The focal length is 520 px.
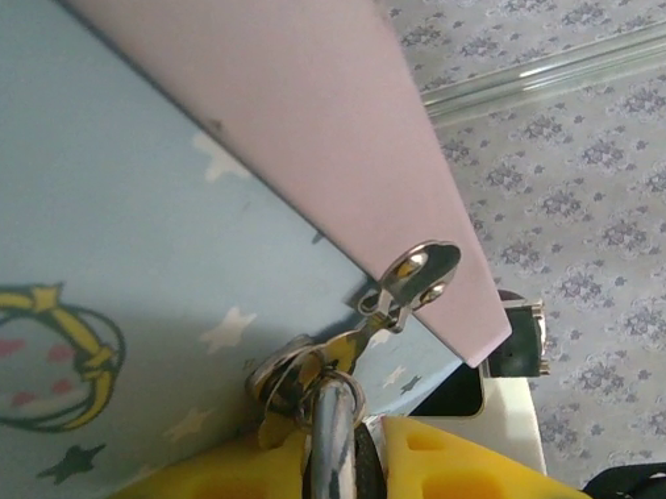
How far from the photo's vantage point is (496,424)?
16.6 centimetres

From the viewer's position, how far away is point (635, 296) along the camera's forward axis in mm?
633

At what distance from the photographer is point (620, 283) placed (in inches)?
25.29

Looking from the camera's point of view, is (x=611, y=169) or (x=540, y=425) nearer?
(x=540, y=425)

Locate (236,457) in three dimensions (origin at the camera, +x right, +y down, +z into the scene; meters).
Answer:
(-0.014, 0.031, 0.075)

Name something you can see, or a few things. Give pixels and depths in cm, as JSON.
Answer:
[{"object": "padlock", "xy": [294, 383], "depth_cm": 7.8}]

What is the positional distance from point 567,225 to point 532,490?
68.7cm

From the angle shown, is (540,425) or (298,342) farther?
(540,425)

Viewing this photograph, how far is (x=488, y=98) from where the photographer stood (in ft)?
2.491

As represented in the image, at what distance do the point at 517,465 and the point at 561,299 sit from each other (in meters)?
0.652

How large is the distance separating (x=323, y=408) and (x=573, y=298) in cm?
67.2

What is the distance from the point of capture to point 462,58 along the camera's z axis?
2.330 feet

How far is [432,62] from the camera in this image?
2.342 feet

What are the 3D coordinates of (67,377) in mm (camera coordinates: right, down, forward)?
(-28, 13, 53)

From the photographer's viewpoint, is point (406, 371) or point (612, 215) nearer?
point (406, 371)

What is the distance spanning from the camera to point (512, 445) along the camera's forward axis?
6.48 inches

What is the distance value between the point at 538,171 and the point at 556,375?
27.8cm

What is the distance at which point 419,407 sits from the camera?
0.562 ft
